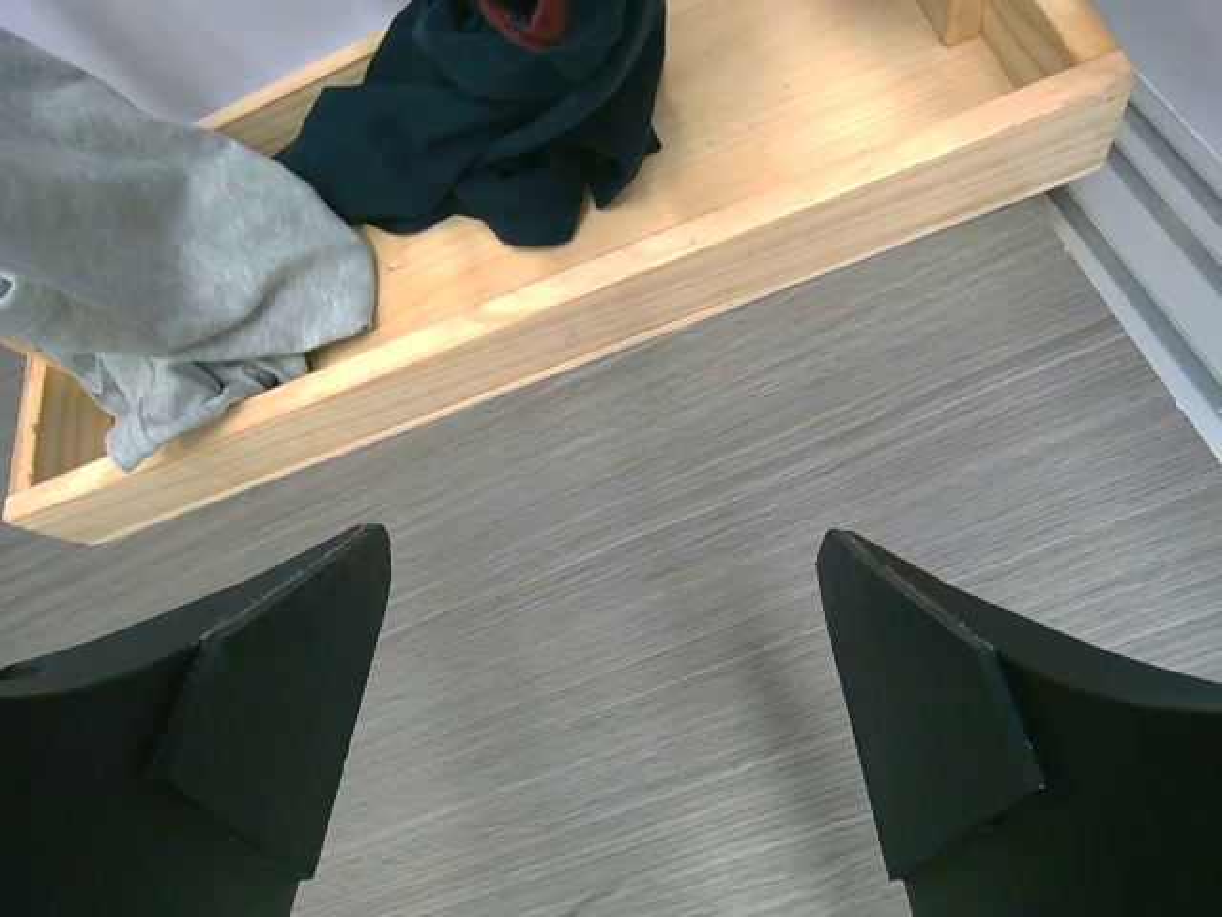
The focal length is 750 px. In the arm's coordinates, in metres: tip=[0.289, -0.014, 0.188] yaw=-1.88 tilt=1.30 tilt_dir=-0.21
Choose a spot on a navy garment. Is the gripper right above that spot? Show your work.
Navy garment: at (489, 119)
Where the gripper would land: (750, 665)
Gap right in the picture ≈ -0.092 m
Gap up in the picture ≈ 0.242 m
Picture right, in the arm's axes = (cos(yaw), sin(yaw)) = (cos(-1.88), sin(-1.88)) = (-0.304, -0.953)
Picture up, in the arm's axes = (-sin(yaw), cos(yaw)) = (0.953, -0.304)
Move = gap right * picture right + gap up * picture up = -0.092 * (-0.304, -0.953) + 0.242 * (0.953, -0.304) = (0.259, 0.014) m
Goal = tip + move = (0.289, -0.014) + (0.259, 0.014) = (0.548, 0.000) m
Length of the move = sqrt(0.259^2 + 0.014^2) = 0.259 m
Lined up (within 0.02 m)? 0.259 >= 0.02, so no
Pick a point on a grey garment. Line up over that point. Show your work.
Grey garment: at (176, 268)
Where the gripper would land: (750, 665)
Gap right in the picture ≈ -0.253 m
Gap up in the picture ≈ 0.186 m
Picture right, in the arm's axes = (cos(yaw), sin(yaw)) = (cos(-1.88), sin(-1.88)) = (-0.304, -0.953)
Picture up, in the arm's axes = (-sin(yaw), cos(yaw)) = (0.953, -0.304)
Move = gap right * picture right + gap up * picture up = -0.253 * (-0.304, -0.953) + 0.186 * (0.953, -0.304) = (0.254, 0.185) m
Goal = tip + move = (0.289, -0.014) + (0.254, 0.185) = (0.543, 0.171) m
Length of the move = sqrt(0.254^2 + 0.185^2) = 0.314 m
Lined up to begin with (within 0.02 m)? 0.314 >= 0.02, so no
